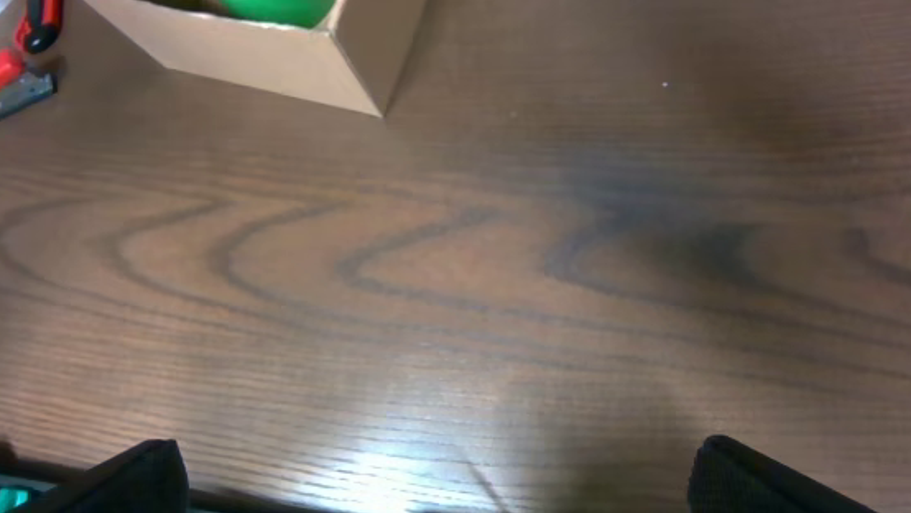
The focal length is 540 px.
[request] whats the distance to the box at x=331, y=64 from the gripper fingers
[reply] The box at x=331, y=64 is 27.7 centimeters away.
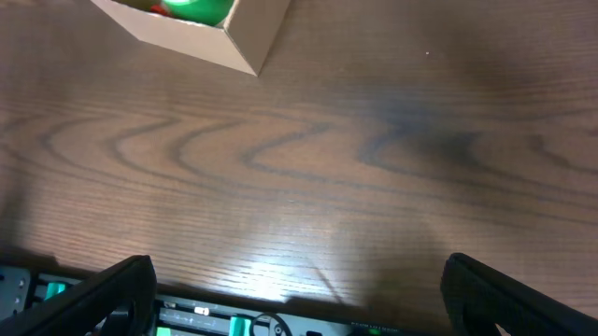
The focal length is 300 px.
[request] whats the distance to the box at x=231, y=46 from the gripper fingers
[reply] The box at x=231, y=46 is 28.0 centimeters away.
